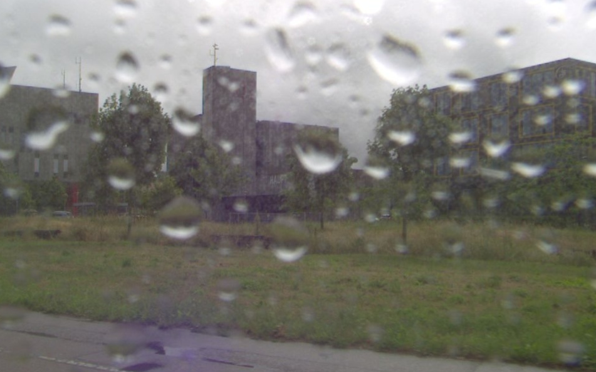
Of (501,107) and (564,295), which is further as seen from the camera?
(501,107)

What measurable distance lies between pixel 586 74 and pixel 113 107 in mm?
52246

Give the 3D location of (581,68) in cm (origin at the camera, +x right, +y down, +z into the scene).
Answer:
(2699, -1085, 6279)

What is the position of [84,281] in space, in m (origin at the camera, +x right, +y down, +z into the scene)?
(-4.03, 1.73, 11.17)

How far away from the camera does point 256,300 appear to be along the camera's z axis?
380 inches

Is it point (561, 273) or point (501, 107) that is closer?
point (561, 273)

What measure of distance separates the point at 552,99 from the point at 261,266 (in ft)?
179

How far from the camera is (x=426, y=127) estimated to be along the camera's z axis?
20.7 m

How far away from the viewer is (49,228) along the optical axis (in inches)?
1174

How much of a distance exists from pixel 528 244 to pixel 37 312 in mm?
19318

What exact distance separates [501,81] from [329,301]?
208 feet

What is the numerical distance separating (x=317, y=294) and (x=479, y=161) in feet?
205

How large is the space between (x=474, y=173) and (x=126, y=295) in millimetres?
65117

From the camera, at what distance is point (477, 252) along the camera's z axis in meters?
20.2

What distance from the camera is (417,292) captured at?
10815 mm

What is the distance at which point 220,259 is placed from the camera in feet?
58.9

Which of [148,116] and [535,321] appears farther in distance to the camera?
[148,116]

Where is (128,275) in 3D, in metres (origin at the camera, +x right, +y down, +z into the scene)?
(-3.52, 1.77, 12.36)

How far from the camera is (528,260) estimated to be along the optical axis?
62.3 ft

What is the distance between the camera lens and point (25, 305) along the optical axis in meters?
8.40

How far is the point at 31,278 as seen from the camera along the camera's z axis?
38.5 feet

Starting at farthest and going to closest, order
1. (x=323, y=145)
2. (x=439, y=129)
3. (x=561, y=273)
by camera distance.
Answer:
(x=323, y=145) > (x=439, y=129) > (x=561, y=273)

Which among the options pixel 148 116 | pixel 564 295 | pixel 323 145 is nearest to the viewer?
pixel 564 295
